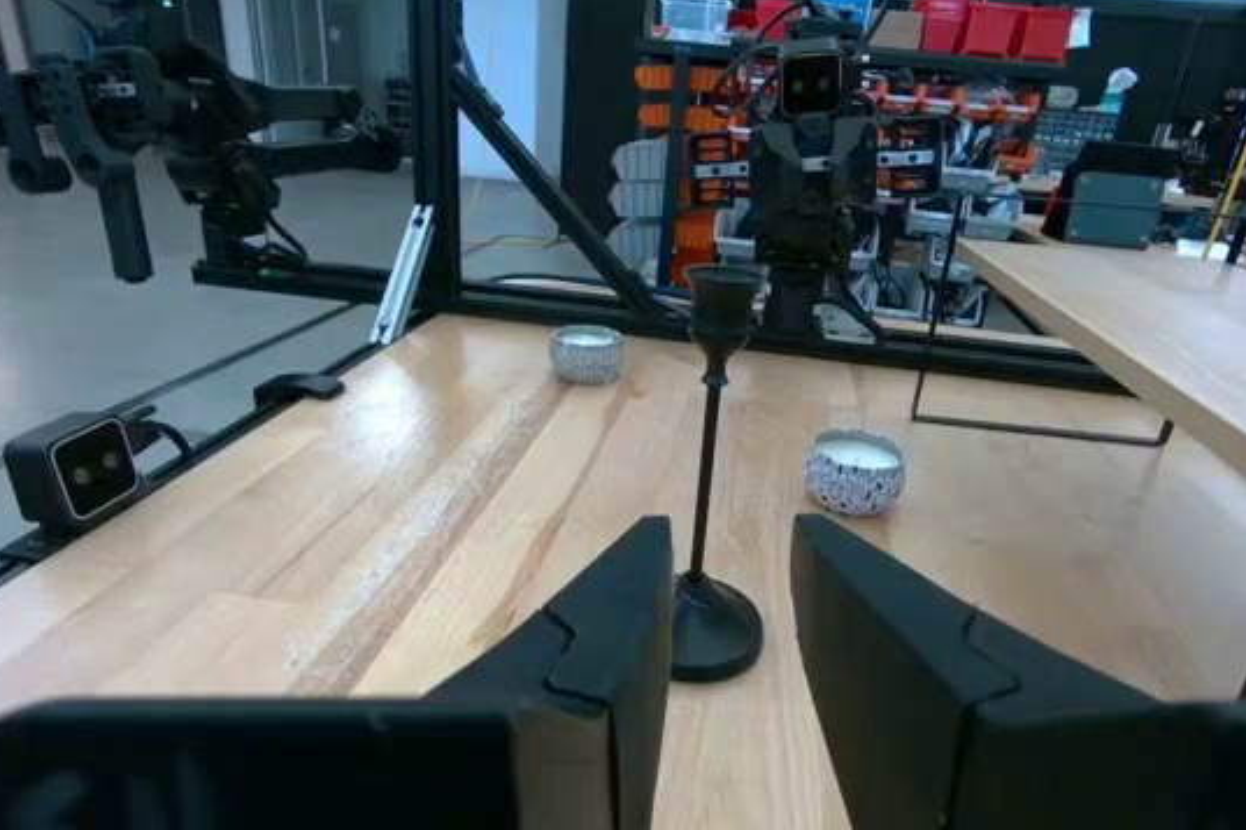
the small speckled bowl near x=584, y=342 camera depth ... 0.621 m
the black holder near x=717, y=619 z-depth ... 0.345 m
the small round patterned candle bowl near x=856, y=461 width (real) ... 0.059 m
